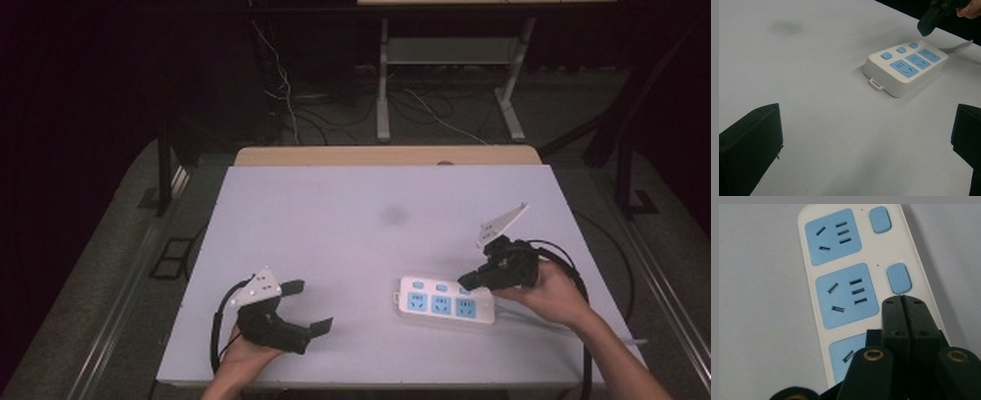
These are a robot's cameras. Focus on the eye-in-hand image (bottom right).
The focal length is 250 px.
Guess how far the small blue rocker switch located at column 898, row 278 is from the lens. Answer in cm. About 13.8 cm.
depth from camera for the point at column 731, row 223
Answer in cm. Close to 23.0 cm.
Work out which of the point at column 947, row 374 and the point at column 771, row 317 is closer to the camera. The point at column 947, row 374 is the nearer one.
How big is the depth gap between the point at column 874, row 312 and the point at column 877, row 340 in cm? The point at column 874, row 312 is farther by 5.1 cm.
The point at column 877, row 313 vs the point at column 975, row 204, which is nearer the lens? the point at column 877, row 313
how far away is the point at column 731, row 223 from the small blue rocker switch located at column 898, row 278
Answer in cm. Around 17.1 cm.
